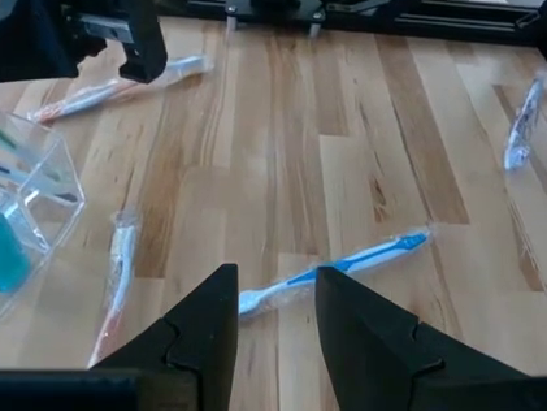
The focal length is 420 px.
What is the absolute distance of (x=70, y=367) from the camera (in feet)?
0.89

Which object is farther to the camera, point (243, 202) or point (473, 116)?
point (473, 116)

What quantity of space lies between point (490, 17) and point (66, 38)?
0.59 meters

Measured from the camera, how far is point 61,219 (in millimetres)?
342

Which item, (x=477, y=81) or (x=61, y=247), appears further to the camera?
(x=477, y=81)

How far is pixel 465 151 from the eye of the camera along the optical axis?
45.9cm

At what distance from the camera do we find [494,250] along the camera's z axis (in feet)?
1.25

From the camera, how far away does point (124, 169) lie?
0.38 m

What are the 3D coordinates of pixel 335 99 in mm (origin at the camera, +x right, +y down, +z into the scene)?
(69, -119, 486)

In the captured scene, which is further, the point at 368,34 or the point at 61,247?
the point at 368,34

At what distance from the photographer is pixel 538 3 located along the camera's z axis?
24.58 inches

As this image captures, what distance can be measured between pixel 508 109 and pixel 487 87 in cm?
4.2

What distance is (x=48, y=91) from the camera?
43.4 cm

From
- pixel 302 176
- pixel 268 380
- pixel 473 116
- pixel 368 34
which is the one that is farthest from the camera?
pixel 368 34

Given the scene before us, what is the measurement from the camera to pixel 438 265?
364 millimetres

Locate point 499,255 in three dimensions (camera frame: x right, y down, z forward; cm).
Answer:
(19.7, 4.4, 37.9)

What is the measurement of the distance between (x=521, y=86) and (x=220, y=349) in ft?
1.97

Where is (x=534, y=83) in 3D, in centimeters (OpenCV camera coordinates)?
(32.3, -15.0, 54.7)

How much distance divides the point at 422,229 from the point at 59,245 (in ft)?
1.02

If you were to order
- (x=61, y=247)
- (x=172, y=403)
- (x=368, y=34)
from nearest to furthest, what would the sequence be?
(x=172, y=403), (x=61, y=247), (x=368, y=34)

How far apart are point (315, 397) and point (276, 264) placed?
0.10 metres

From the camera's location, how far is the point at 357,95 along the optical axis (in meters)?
0.50

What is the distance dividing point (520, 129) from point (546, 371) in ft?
0.90
